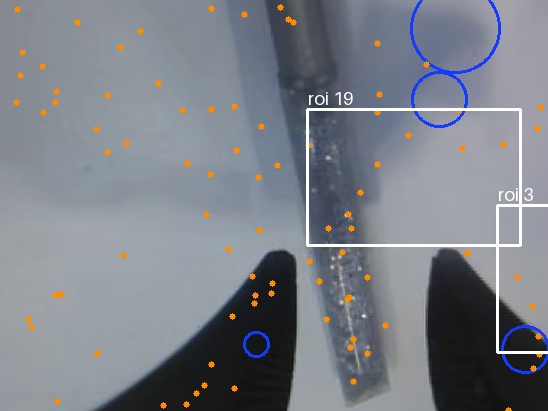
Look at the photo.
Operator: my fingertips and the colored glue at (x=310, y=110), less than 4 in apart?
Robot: yes
